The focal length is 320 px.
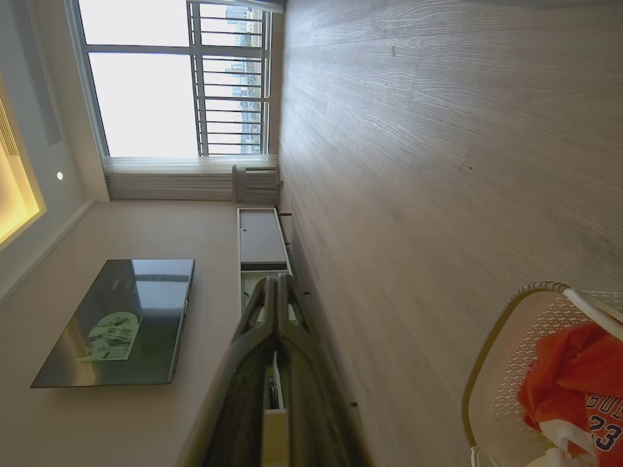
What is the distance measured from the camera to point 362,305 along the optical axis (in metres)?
1.36

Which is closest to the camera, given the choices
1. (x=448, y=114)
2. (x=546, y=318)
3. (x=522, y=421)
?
(x=546, y=318)

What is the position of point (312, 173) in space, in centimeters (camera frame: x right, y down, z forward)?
(0.3, -39.3, 212.4)

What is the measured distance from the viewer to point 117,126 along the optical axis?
3.83m

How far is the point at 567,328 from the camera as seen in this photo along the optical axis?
0.41 meters

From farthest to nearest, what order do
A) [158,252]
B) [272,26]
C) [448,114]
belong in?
[272,26]
[158,252]
[448,114]

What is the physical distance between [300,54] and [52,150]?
2.96 m

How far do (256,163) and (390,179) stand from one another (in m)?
2.86

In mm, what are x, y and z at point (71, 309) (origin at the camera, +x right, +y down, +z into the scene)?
(-1719, 545, 2109)

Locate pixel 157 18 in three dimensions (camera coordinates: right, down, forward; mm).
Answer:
(-1715, -2414, 3369)

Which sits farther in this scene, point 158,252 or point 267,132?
point 267,132

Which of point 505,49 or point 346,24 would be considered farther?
point 346,24

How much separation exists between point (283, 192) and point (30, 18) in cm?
324.2

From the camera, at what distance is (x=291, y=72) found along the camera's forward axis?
9.187ft

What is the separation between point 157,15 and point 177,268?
293.6cm

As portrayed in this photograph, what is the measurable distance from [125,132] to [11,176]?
1.45m

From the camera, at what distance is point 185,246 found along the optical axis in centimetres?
286.2

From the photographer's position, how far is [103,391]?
5.248ft

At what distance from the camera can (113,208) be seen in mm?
3534

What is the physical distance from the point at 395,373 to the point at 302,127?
1823 mm

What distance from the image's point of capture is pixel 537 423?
46.3cm

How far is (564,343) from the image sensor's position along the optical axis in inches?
16.18

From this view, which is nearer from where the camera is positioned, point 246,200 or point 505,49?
point 505,49
